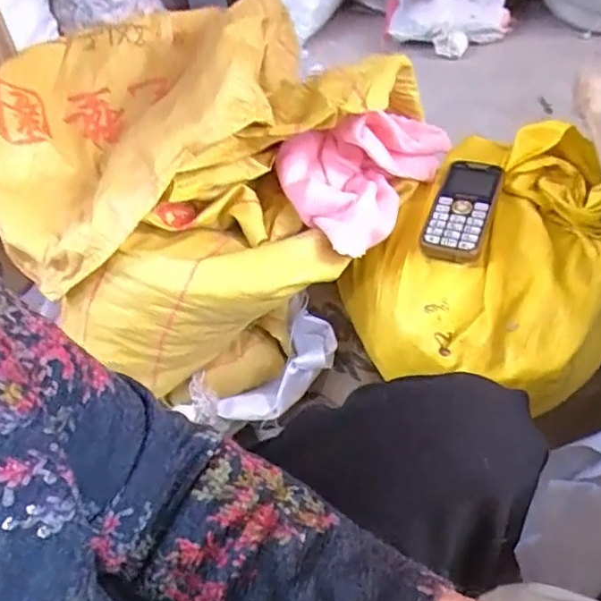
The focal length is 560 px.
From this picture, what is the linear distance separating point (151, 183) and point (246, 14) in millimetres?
179

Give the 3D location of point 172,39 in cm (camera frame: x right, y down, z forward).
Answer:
(-14.4, -29.5, 66.7)

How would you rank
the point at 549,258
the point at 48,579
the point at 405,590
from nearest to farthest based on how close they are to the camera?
the point at 48,579
the point at 405,590
the point at 549,258

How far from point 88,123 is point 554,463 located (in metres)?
0.594

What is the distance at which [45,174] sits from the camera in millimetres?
564

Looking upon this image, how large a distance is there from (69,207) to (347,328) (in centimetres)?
29.8

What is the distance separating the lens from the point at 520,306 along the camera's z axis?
1.632 ft

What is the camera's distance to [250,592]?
0.294 m

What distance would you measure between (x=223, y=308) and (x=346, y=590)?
11.62 inches

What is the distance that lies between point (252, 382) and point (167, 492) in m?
0.322

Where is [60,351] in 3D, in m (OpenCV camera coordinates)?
(-0.113, 0.025, 0.276)

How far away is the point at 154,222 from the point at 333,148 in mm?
188

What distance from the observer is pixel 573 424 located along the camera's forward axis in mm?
637

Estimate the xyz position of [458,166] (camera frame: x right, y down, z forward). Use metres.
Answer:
(0.163, -0.138, 0.572)

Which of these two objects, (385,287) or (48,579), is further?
(385,287)

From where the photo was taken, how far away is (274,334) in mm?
621

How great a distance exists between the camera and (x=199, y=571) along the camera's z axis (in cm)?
30.5

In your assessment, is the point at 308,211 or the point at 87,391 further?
the point at 308,211

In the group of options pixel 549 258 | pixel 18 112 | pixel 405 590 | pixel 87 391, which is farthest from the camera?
pixel 18 112

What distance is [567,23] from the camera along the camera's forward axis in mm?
1715

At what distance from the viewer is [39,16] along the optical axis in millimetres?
1789

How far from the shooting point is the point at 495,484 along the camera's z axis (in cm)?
34.1

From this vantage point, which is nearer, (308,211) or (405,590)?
(405,590)
